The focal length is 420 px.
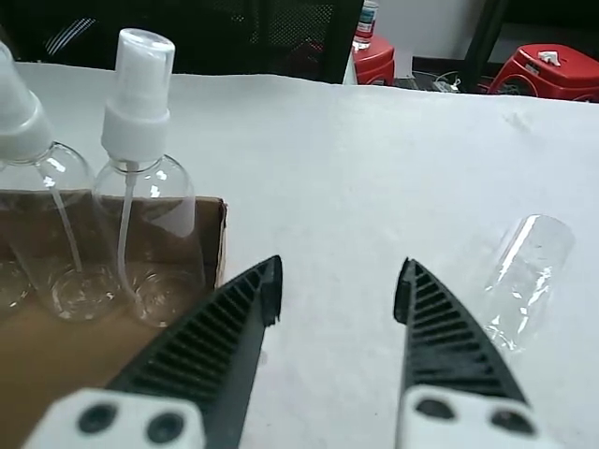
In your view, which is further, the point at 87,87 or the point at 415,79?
the point at 415,79

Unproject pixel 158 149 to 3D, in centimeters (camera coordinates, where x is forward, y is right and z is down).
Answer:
(15.1, -5.3, -2.7)

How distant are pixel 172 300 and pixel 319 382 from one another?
8.6cm

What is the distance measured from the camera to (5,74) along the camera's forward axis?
12.8cm

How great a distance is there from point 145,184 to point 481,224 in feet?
0.808

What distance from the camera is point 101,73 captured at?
0.409 meters

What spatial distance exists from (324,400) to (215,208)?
0.368 feet

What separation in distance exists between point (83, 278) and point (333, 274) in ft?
0.462

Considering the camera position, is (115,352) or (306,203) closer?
(115,352)

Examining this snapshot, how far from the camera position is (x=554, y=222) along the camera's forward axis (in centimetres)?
32.5

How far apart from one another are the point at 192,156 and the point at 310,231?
119mm

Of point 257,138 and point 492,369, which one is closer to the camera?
point 492,369

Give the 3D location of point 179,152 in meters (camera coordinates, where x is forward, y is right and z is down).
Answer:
(0.338, -0.103, -0.058)

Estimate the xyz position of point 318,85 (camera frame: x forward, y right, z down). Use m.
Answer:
(0.433, 0.011, -0.143)

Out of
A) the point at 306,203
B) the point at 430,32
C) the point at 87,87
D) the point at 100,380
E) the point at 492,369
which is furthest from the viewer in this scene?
the point at 430,32

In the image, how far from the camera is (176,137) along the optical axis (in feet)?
1.152

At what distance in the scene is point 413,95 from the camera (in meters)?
0.425

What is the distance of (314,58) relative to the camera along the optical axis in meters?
0.508

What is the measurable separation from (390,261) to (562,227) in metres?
0.146

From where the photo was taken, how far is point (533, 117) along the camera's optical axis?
422 millimetres

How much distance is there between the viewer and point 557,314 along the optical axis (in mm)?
263

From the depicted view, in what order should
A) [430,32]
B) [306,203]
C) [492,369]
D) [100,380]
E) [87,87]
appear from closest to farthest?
[492,369] < [100,380] < [306,203] < [87,87] < [430,32]

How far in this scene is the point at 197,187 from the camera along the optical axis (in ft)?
1.017
